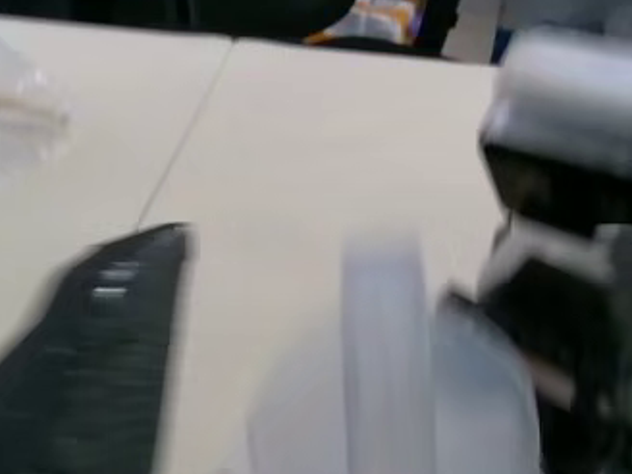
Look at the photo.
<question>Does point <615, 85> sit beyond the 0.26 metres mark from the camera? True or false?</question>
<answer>false</answer>
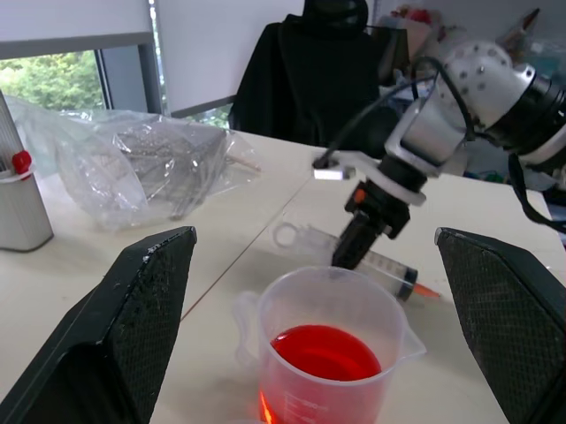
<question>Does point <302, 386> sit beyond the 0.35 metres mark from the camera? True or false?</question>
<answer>false</answer>
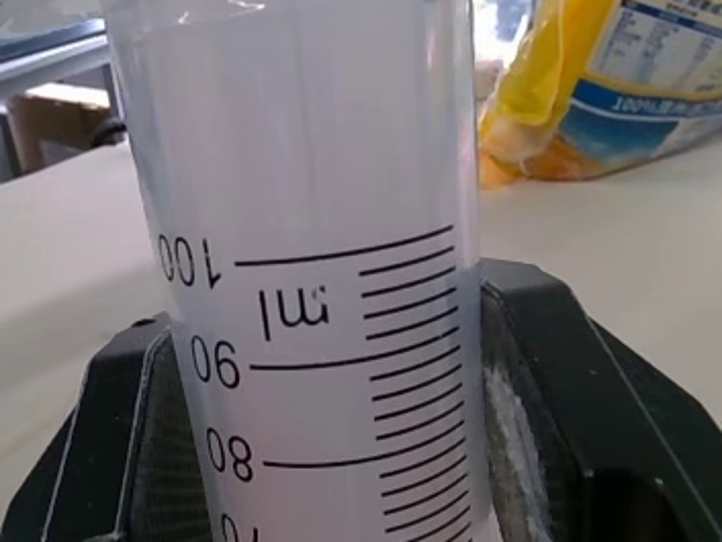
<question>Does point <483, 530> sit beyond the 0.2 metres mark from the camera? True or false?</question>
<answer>false</answer>
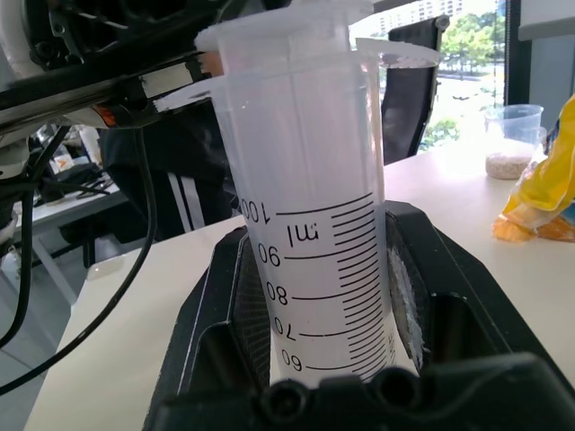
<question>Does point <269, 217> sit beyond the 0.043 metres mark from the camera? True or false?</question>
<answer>true</answer>
